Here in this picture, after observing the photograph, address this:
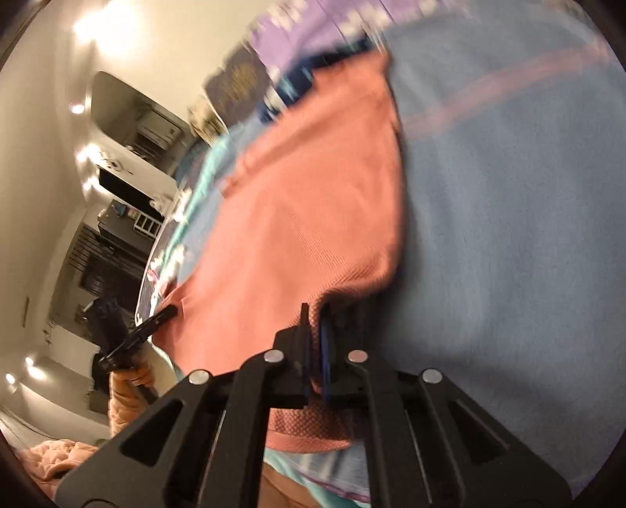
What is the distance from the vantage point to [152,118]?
121.30 inches

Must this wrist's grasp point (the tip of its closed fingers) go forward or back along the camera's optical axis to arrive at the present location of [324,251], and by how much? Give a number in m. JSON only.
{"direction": "forward", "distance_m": 0.053}

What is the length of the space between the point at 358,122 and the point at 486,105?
0.149m

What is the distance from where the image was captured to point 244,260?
0.862 ft

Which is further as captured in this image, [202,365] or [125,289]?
[125,289]

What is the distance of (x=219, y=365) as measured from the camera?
20.0 centimetres

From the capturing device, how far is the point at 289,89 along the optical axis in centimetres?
47.1

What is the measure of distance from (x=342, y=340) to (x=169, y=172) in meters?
3.799

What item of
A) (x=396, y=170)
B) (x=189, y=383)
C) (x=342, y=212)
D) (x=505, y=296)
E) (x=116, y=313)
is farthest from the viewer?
(x=116, y=313)

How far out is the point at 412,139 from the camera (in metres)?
0.175

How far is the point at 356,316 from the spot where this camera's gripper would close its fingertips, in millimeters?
26

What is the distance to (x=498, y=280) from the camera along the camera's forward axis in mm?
90

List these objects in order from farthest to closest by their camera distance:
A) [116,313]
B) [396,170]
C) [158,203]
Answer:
[158,203] → [116,313] → [396,170]

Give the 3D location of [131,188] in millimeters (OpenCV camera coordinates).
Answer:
(-3078, -1007, 3122)

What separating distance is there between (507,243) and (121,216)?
5.078 metres

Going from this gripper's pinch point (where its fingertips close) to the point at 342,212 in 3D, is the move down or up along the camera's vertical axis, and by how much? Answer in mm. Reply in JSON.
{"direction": "up", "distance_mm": 65}

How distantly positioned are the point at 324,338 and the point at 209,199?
0.802 meters

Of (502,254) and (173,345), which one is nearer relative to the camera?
(502,254)

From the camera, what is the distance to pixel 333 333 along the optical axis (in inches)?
3.78

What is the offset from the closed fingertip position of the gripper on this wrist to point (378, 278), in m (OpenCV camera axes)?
(0.035, -0.020, 0.001)

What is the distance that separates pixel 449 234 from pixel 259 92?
139.6cm

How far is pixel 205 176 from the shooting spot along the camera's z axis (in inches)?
36.50

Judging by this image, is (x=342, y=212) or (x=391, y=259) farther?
(x=342, y=212)

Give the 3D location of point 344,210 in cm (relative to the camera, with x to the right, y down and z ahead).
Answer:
(2.5, -3.0, 19.1)

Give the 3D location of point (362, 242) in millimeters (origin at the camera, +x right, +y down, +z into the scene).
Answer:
(32, -4, 158)

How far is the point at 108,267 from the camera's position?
3451 mm

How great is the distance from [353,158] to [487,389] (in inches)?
8.40
